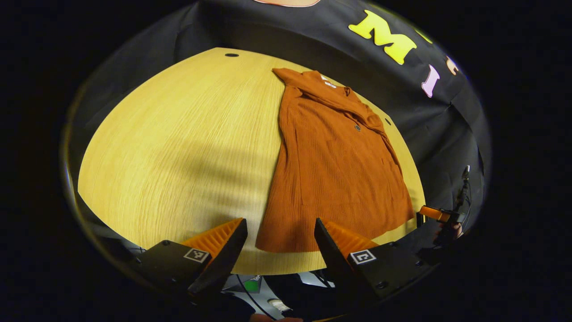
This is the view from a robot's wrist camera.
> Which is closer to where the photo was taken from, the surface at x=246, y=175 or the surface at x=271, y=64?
the surface at x=246, y=175
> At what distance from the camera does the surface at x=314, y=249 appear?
about 14.7 centimeters
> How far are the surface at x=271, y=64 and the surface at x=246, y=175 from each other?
about 47.4 centimeters
